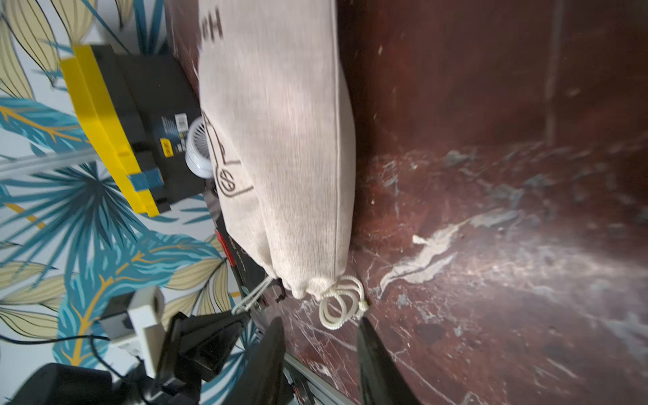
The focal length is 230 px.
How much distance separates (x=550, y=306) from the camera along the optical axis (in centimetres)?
10.3

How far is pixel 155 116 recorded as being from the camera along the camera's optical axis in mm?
406

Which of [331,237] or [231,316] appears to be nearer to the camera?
[331,237]

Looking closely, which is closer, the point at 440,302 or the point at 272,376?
the point at 272,376

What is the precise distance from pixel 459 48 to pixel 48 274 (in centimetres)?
98.1

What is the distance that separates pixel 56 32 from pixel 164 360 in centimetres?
58.2

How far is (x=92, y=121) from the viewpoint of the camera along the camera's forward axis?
356mm

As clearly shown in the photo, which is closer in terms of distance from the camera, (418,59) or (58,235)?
(418,59)

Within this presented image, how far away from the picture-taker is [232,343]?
0.980ft

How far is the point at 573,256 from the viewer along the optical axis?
0.301ft

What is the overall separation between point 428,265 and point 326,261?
0.07 metres

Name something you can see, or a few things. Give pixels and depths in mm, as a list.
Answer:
- red-brown marble worktop (491,281): 120 mm

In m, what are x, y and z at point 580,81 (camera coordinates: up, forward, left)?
(0.037, 0.077, -0.089)

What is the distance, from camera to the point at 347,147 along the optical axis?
129 mm

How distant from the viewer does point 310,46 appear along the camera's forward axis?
0.11m

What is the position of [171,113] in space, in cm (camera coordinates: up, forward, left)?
(14.7, 42.1, 27.0)

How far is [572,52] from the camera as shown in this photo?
0.249ft

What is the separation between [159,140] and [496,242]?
21.38 inches
